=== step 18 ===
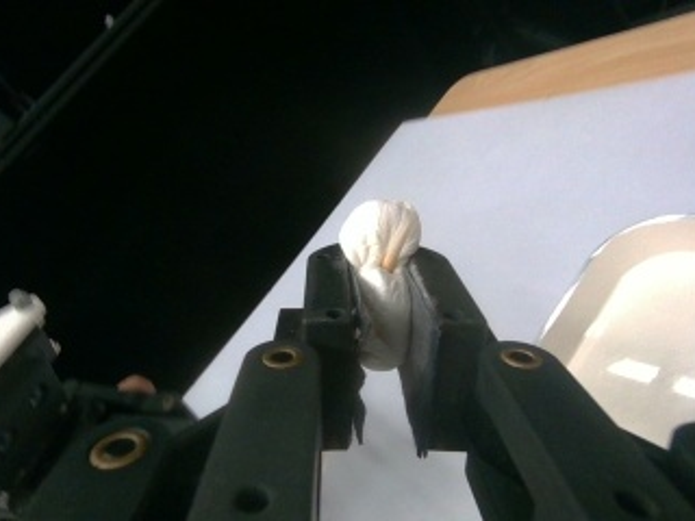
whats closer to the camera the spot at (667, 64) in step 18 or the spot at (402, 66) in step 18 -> spot at (667, 64) in step 18
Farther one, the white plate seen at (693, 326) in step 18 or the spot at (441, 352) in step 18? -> white plate seen at (693, 326) in step 18
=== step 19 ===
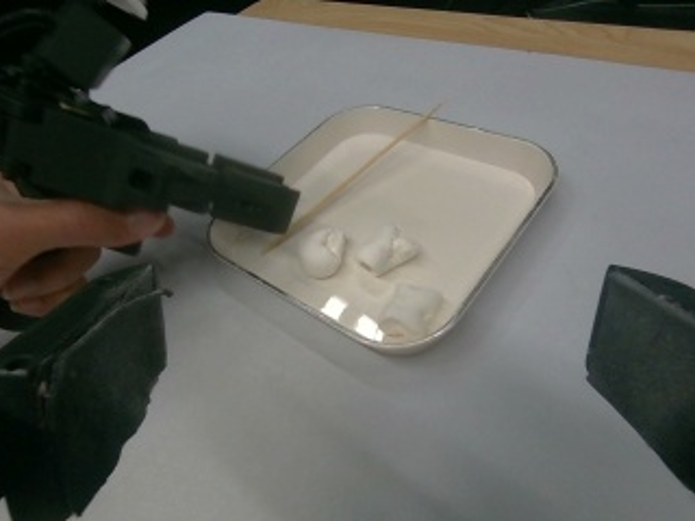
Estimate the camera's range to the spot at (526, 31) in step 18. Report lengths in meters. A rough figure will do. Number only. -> 1.28
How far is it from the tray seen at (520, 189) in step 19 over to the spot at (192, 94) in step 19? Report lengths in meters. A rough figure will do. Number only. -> 0.31
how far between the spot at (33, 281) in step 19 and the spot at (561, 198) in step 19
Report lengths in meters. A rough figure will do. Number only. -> 0.26
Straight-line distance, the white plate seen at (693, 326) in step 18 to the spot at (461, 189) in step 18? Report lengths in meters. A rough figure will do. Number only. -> 0.21
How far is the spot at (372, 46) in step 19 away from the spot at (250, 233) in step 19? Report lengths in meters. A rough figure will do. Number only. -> 0.24
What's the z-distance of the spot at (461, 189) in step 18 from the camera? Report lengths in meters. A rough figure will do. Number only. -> 0.39
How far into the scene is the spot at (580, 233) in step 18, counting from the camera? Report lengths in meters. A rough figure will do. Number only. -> 0.27
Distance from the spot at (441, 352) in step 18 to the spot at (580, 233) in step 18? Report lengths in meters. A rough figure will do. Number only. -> 0.23
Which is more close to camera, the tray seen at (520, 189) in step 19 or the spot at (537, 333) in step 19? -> spot at (537, 333) in step 19
